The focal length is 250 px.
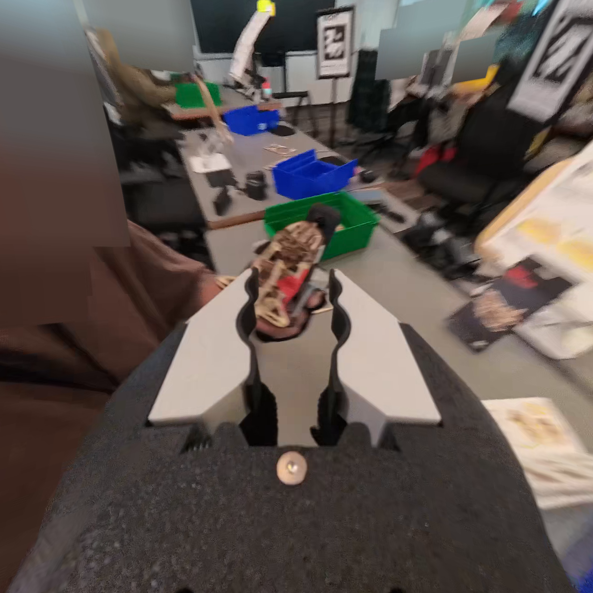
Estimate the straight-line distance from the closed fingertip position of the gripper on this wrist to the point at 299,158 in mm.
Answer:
1067

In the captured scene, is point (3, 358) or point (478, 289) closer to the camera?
point (3, 358)

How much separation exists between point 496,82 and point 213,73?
146.17 inches

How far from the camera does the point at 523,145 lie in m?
1.296

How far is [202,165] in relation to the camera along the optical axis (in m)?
1.224

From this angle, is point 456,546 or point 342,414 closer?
point 456,546

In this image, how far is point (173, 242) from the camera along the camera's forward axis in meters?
1.624

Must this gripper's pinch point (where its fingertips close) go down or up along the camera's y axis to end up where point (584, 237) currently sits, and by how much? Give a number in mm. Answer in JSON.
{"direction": "up", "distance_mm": 93}

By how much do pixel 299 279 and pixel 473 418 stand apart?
0.547 ft

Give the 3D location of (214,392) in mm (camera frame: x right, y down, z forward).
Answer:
(-23, 26, 68)

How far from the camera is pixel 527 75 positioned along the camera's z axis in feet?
2.620

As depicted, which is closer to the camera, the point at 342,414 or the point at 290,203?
the point at 342,414

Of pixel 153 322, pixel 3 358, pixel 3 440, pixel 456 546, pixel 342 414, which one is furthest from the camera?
pixel 153 322

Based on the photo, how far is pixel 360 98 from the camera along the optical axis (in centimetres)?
260.5

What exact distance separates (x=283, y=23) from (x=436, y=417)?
4238 mm

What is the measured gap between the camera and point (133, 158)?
6.337ft

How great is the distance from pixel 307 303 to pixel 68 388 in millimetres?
272

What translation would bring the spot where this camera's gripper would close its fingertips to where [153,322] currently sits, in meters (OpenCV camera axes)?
(-0.249, 0.061, 0.282)

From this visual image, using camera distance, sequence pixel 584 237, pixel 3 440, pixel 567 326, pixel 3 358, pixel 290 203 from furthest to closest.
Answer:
pixel 290 203 → pixel 567 326 → pixel 584 237 → pixel 3 358 → pixel 3 440

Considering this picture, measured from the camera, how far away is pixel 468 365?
0.522 m

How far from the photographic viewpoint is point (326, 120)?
169.08 inches

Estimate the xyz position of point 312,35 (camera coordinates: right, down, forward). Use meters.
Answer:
(0.195, -3.207, 3.052)

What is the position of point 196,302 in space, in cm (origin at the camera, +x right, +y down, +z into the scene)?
(-19.4, 1.2, 48.2)

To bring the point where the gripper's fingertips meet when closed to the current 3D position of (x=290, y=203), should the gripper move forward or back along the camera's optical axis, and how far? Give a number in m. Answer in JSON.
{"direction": "forward", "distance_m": 0.652}

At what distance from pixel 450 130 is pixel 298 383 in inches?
141.80

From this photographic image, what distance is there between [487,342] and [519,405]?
0.399 ft

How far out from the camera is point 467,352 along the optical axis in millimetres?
544
